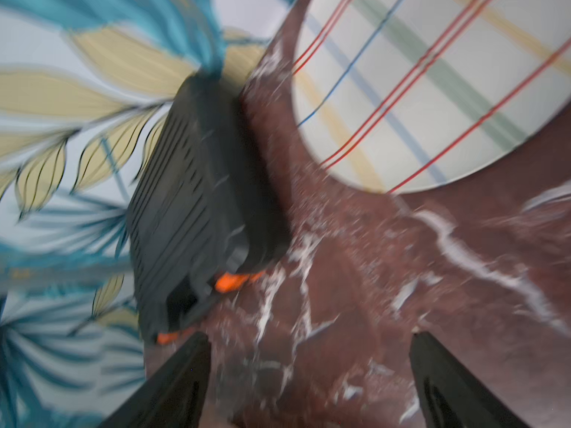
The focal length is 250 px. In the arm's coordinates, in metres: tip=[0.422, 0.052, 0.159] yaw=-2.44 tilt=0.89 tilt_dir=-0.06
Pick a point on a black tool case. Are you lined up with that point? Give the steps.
Black tool case: at (207, 226)
Going straight down, the gripper lands at: (430, 283)
Offset right in the image: about -0.221 m
Offset up in the image: about 0.043 m
Image right, in the arm's axes = (cos(yaw), sin(yaw)) = (cos(-2.44), sin(-2.44)) = (-0.764, -0.645)
Image up, in the arm's axes = (-sin(yaw), cos(yaw)) = (0.645, -0.764)
Move = offset right * image right + offset up * image up = -0.221 * (-0.764, -0.645) + 0.043 * (0.645, -0.764) = (0.197, 0.110) m
Goal = tip + move = (0.422, 0.052) + (0.197, 0.110) = (0.619, 0.162) m
Distance to move = sqrt(0.197^2 + 0.110^2) = 0.226 m
Lined up (within 0.02 m)? 0.226 >= 0.02, so no
